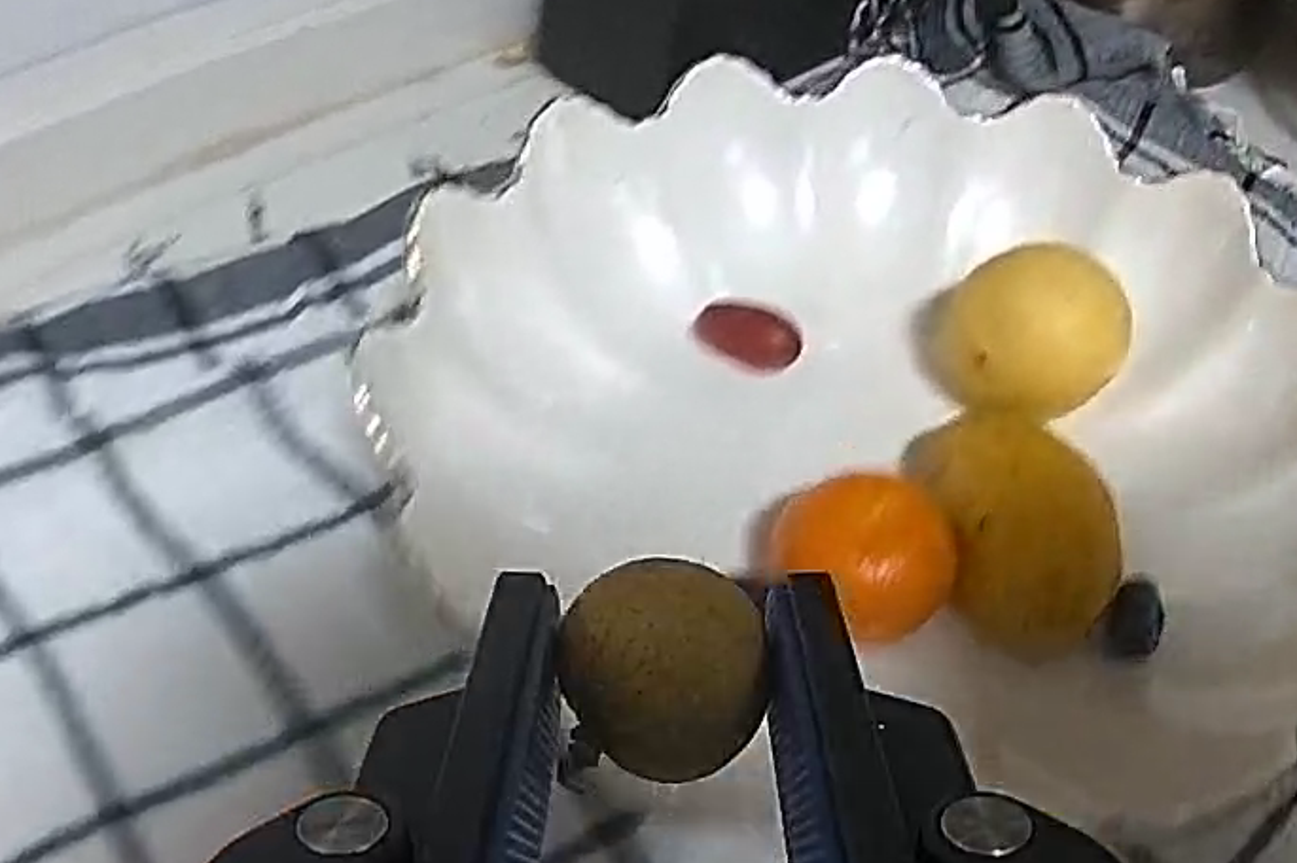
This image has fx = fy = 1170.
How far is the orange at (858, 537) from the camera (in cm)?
29.6
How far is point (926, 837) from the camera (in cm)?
7.4
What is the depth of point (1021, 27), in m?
0.522
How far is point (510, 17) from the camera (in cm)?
53.3
